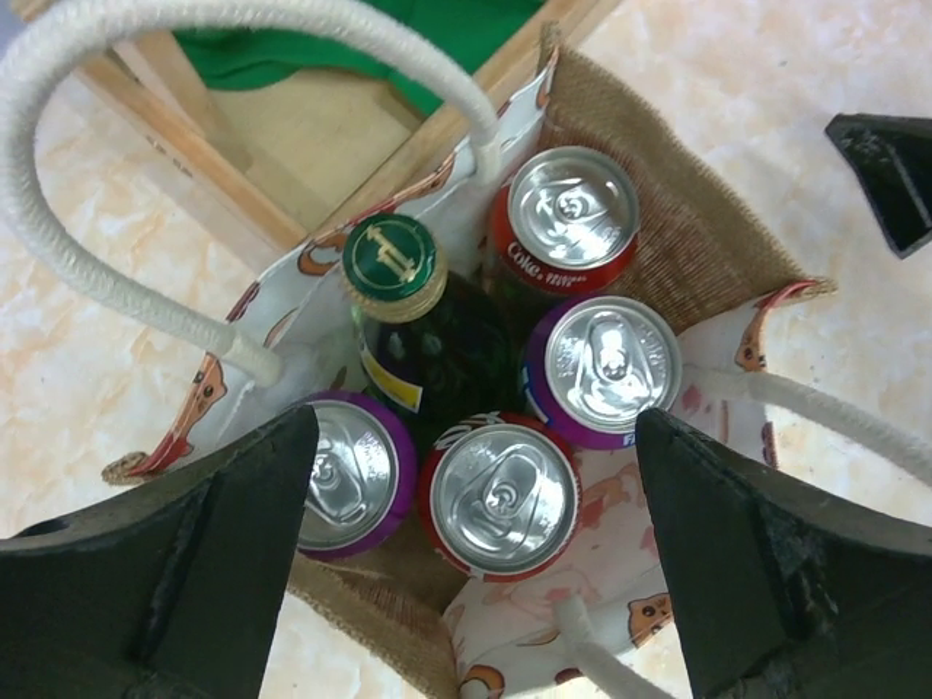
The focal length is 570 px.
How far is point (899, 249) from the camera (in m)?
0.278
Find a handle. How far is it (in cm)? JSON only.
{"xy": [76, 29], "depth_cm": 9.9}
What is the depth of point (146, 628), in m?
0.075
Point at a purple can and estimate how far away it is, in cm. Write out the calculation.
Pixel: (364, 476)
Edge pixels: (355, 554), (364, 397)
Span in the image = √((364 - 355)² + (554 - 397)²) = 157 px
True span ≈ 5.7 cm
Distance = focal length · true span / span in the image = 570 · 5.7 / 157 = 20.7 cm
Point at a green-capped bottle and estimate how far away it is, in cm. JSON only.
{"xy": [434, 338], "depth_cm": 20.3}
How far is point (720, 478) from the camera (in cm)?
9.8
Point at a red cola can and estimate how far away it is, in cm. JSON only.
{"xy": [564, 217], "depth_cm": 23.1}
